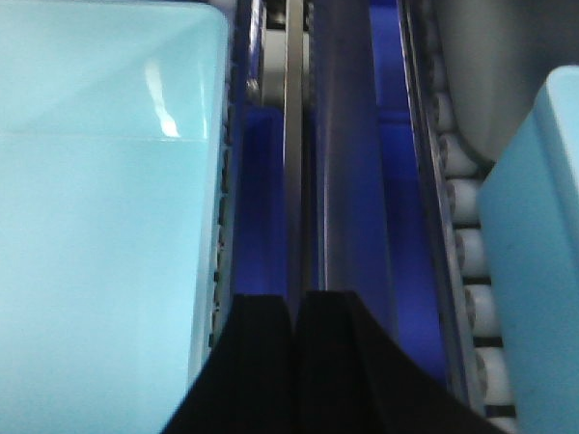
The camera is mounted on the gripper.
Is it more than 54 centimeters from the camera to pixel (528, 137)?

No

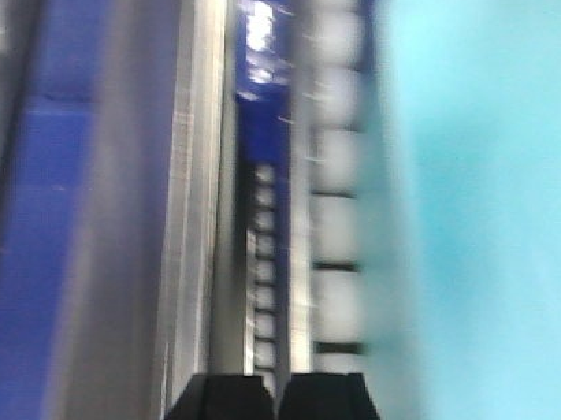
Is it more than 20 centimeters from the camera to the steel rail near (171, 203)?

Yes

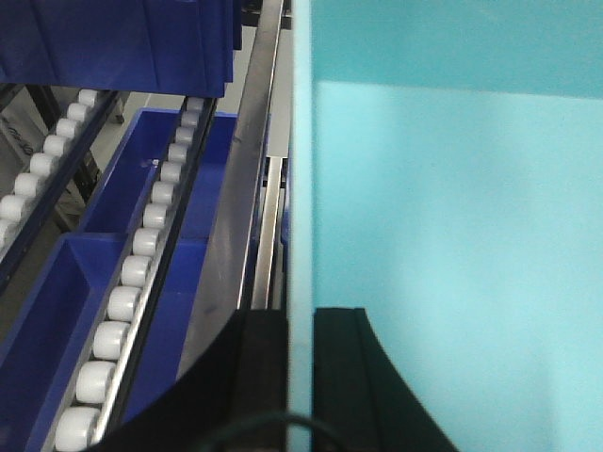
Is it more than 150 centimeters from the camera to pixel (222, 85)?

No

